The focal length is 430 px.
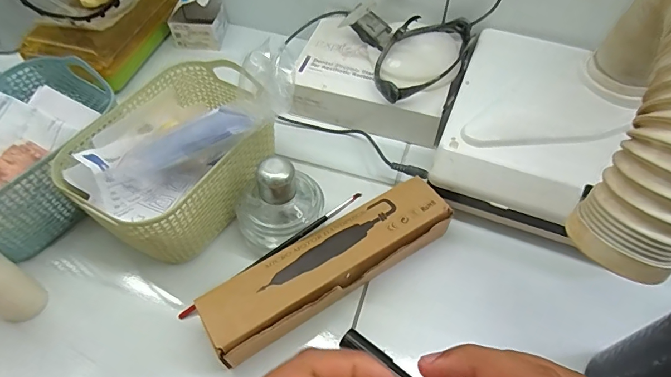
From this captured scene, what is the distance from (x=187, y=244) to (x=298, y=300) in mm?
104

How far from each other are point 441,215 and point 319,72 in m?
0.204

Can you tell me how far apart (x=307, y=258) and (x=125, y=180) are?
0.169 metres

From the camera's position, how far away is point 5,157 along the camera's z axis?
1.245 feet

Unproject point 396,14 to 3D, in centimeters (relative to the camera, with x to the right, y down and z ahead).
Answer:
(7.0, -19.8, 49.1)

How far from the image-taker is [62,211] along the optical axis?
374 millimetres

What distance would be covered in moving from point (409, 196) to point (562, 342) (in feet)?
0.549

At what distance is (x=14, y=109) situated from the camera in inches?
15.62

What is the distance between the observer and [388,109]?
0.424 metres

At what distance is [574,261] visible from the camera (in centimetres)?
33.6

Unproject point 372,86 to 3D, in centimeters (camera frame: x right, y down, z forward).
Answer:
(3.8, -10.4, 43.7)

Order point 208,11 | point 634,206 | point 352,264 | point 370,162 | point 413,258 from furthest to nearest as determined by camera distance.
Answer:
point 208,11 → point 370,162 → point 413,258 → point 352,264 → point 634,206

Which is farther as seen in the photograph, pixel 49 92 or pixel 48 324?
pixel 49 92

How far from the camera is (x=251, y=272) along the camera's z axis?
32.8 centimetres

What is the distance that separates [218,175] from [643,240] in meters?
0.286

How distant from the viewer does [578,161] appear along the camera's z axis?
0.333 metres

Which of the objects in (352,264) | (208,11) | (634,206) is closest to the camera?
(634,206)

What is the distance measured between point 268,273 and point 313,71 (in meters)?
0.228

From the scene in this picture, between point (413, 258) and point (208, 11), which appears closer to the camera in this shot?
point (413, 258)

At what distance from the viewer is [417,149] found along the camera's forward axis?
452 mm

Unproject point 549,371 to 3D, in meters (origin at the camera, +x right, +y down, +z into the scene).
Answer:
(0.085, 0.073, 0.164)

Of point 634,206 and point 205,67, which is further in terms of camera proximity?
point 205,67

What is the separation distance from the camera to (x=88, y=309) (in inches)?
14.10
